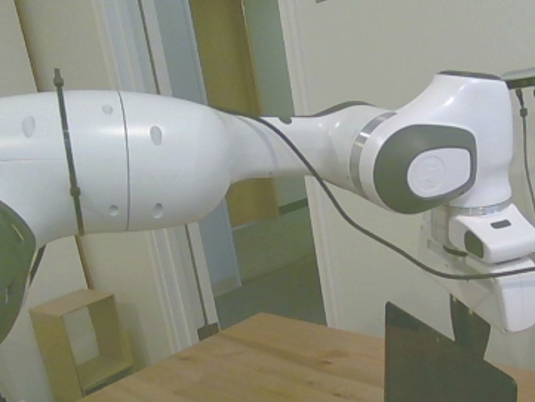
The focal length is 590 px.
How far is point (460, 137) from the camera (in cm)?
53.9
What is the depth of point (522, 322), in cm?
58.7
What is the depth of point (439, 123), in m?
0.538
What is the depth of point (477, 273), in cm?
62.7
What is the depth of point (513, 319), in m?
0.582
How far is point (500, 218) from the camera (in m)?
0.598
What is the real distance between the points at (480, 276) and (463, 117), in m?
0.171
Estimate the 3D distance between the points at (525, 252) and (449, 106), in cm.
16.1
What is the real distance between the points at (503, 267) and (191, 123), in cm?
32.2
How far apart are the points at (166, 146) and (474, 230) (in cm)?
31.1
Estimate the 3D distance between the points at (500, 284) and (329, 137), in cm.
22.7
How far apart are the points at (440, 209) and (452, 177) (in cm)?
7.6
